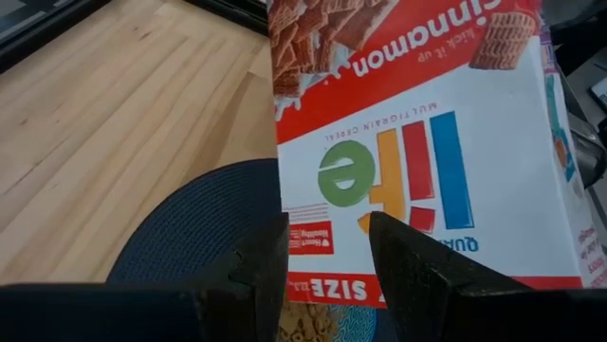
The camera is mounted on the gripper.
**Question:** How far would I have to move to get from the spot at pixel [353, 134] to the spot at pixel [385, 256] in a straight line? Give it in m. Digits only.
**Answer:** 0.141

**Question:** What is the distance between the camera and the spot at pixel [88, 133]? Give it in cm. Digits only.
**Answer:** 36.1

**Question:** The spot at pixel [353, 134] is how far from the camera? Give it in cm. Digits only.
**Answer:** 22.2

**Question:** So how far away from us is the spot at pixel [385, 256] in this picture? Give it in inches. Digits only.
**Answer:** 3.6

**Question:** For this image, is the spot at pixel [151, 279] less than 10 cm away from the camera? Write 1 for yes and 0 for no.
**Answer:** 0

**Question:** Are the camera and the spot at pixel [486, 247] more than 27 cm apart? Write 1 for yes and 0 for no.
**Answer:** 0

